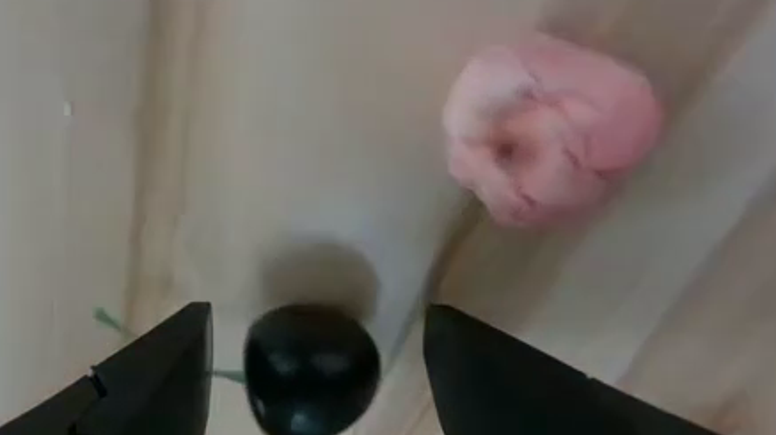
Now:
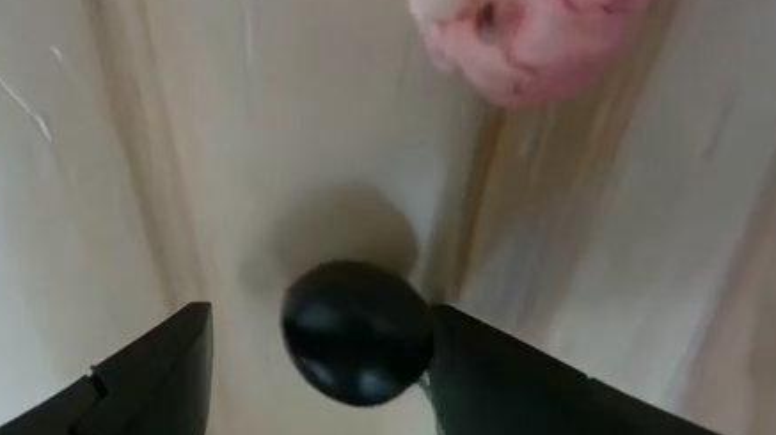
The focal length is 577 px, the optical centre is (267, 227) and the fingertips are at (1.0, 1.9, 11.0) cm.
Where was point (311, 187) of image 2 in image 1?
[301, 232]
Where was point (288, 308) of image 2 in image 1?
[253, 339]
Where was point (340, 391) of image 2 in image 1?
[277, 429]
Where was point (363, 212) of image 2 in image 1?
[338, 264]
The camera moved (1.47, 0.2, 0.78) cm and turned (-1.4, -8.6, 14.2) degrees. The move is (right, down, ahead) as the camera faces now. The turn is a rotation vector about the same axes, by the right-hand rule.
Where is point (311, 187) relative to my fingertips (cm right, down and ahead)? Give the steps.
Same point in image 1: (301, 232)
Lens distortion: small
Corrected for the turn = (301, 232) rotated by (1.4, 8.6, -14.2) degrees = (387, 198)
Disparity in x = 387 − 311 = 76 px
Pixels from centre = 387 − 267 = 120 px
Depth = (focal length × move right − pixels from centre × move ahead) ÷ disparity = (577 × 1.47 − 120 × 0.78) ÷ 76 = (848.19 − 93.6) ÷ 76 = 754.59 ÷ 76 = 9.9 cm
Right of the camera = (x − centre x) × depth ÷ focal length = (311 − 267) × 9.9 ÷ 577 = 0.8 cm
Down from the camera = (y − centre y) × depth ÷ focal length = (187 − 227) × 9.9 ÷ 577 = -0.7 cm
Offset = (right, down, depth) − fingertips = (0.8, -0.7, 9.9) − (1.0, 1.9, 11.0) = (-0.2, -2.6, -1.1) cm
If I closed now, would that point be between the fingertips? no
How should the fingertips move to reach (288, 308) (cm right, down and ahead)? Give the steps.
Same point in image 1: (253, 339)
Lens distortion: small
Corrected for the turn = (253, 339) rotated by (1.4, 8.6, -14.2) degrees = (365, 315)
Disparity in x = 365 − 288 = 77 px
Pixels from centre = 365 − 267 = 98 px
Depth = (focal length × move right − pixels from centre × move ahead) ÷ disparity = (577 × 1.47 − 98 × 0.78) ÷ 77 = (848.19 − 76.44) ÷ 77 = 771.75 ÷ 77 = 10.0 cm
Right of the camera = (x − centre x) × depth ÷ focal length = (288 − 267) × 10.0 ÷ 577 = 0.4 cm
Down from the camera = (y − centre y) × depth ÷ focal length = (308 − 227) × 10.0 ÷ 577 = 1.4 cm
Offset = (right, down, depth) − fingertips = (0.4, 1.4, 10.0) − (1.0, 1.9, 11.0) = (-0.6, -0.5, -1.0) cm
If I closed now, would that point be between the fingertips? yes
